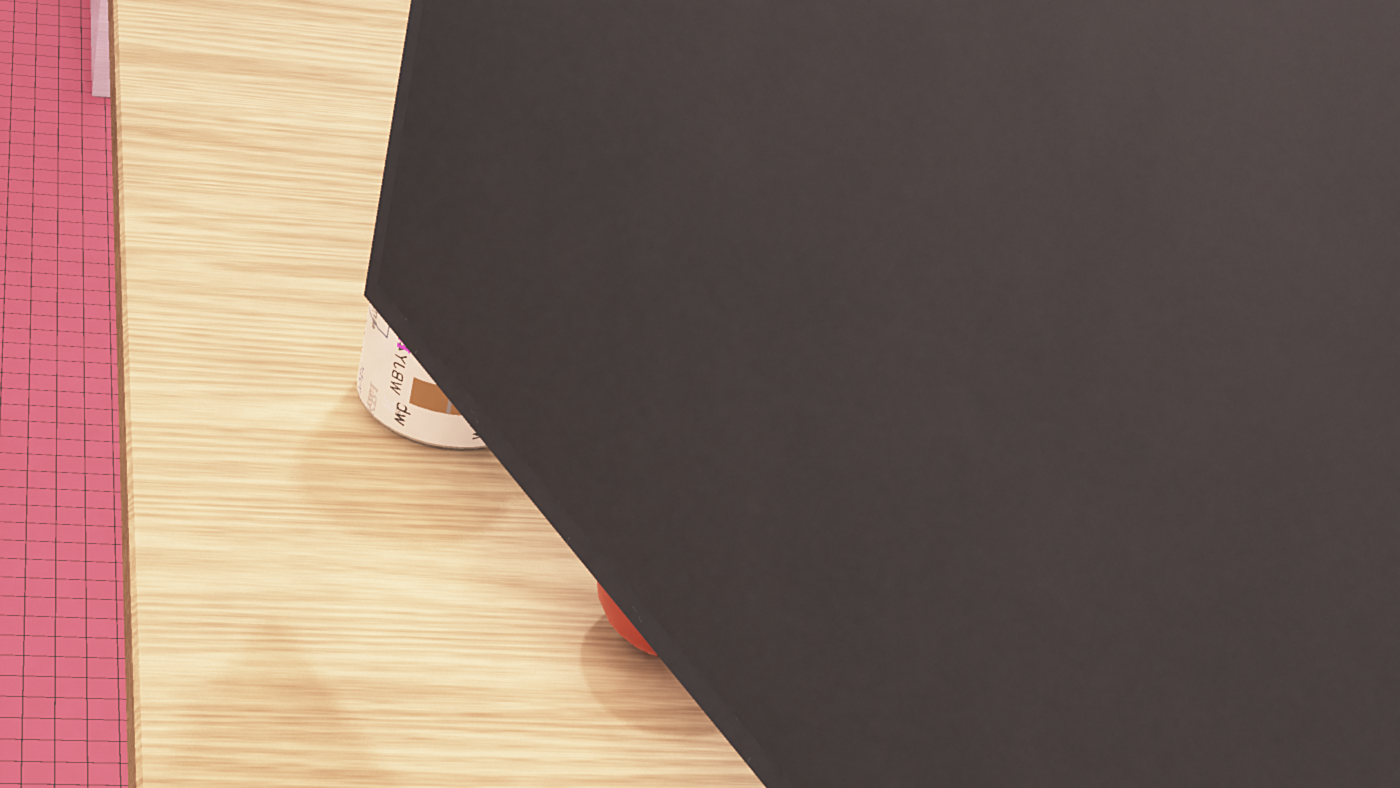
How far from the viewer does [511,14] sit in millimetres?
829

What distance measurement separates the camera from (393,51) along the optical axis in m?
1.328

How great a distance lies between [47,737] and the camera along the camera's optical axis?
209.7cm

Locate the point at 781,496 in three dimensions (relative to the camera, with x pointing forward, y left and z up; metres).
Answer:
(0.744, -0.023, -0.029)

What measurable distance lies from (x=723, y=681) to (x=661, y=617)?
35 millimetres

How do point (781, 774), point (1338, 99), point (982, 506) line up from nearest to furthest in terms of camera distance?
point (1338, 99) → point (982, 506) → point (781, 774)

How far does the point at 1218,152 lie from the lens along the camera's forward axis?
1.905ft

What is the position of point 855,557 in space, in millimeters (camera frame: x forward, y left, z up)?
(719, -42, -45)

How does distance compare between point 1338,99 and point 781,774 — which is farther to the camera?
point 781,774

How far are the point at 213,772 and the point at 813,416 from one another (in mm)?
275

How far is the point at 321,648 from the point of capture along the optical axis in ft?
3.090

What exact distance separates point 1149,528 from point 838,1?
16.5 centimetres

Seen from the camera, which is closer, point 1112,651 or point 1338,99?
point 1338,99

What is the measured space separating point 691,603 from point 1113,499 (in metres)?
0.198

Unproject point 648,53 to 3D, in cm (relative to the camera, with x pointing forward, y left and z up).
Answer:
(76.7, 1.5, 9.9)

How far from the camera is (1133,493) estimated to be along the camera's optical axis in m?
0.621

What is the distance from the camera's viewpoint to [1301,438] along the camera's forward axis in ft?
1.880

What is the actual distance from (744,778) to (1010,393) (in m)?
0.315

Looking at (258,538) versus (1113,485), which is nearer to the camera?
(1113,485)

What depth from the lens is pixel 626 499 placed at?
0.816 meters

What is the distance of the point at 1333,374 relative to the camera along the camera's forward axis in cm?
56.2

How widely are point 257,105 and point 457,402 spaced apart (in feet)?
1.315

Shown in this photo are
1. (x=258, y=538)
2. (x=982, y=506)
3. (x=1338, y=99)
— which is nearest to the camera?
(x=1338, y=99)
